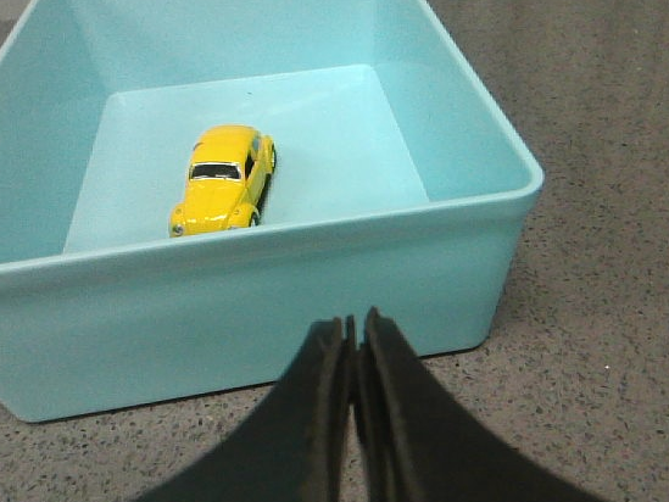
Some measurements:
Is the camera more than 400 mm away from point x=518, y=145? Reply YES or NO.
NO

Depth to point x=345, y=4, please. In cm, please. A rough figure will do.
46

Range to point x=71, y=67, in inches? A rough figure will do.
16

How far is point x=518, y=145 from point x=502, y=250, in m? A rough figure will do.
0.04

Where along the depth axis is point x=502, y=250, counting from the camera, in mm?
234

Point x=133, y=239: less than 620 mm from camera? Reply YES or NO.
YES

